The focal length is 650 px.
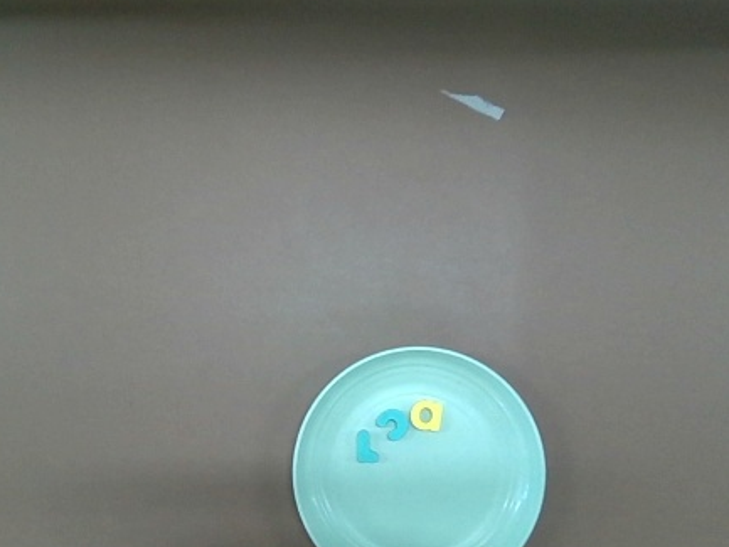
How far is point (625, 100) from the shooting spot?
0.575 metres

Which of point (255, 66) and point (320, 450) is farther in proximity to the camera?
point (255, 66)

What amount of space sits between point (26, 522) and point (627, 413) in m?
0.508

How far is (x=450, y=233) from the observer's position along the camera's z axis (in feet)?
1.823

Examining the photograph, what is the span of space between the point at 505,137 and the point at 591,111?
0.247 feet

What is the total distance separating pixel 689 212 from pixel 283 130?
34.6 cm

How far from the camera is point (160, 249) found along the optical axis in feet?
1.796

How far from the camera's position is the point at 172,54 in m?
0.572

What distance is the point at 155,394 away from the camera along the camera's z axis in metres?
0.530

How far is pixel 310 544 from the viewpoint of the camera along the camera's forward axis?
0.516 meters

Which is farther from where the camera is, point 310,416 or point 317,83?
point 317,83

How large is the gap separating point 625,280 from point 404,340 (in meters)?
0.189

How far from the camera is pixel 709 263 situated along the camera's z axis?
558mm

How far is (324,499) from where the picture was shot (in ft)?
1.666

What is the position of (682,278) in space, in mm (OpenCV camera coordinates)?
(262, 5, 555)

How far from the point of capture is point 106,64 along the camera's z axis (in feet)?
1.866

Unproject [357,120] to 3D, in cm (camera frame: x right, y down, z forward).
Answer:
(-0.7, -12.9, 56.7)

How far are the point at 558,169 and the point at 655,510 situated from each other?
29.2cm

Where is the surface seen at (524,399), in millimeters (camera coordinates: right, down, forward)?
(131, 104, 538)

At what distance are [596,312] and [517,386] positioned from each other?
0.090 metres

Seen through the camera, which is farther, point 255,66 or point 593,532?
point 255,66
